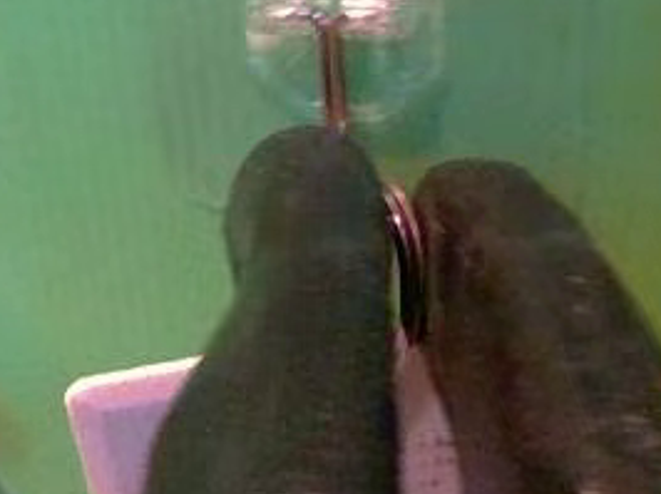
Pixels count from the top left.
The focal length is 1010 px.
Prompt: closest to cam between the point at column 393, row 492 and the point at column 600, row 261? Answer in JSON.
Response: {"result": "point at column 393, row 492"}

Prompt: As seen in the photo, which lies farther from the camera: the point at column 291, row 304 or the point at column 95, row 321? Answer in JSON.
Response: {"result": "point at column 95, row 321"}

Prompt: Depth reading at the point at column 580, row 418, in mm? No need to be exact. Answer in JSON.
Response: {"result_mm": 65}

Prompt: The point at column 197, row 83 is how far from the camera, in mm? No need to be exact. Answer in JSON.
Response: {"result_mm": 131}

Prompt: Estimate the real-world distance between the point at column 95, row 321 and the point at column 580, row 418. In mm, please. No need to be exact. Answer in JSON.
Response: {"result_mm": 110}

